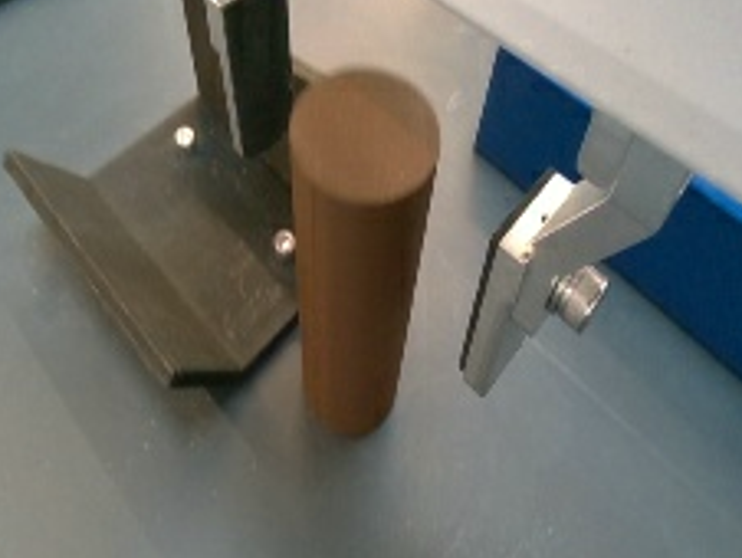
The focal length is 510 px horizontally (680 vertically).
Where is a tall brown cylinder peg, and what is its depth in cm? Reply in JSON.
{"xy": [362, 146], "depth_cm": 13.1}
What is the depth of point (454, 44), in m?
0.32
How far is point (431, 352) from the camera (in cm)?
22.3
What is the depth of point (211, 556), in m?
0.18
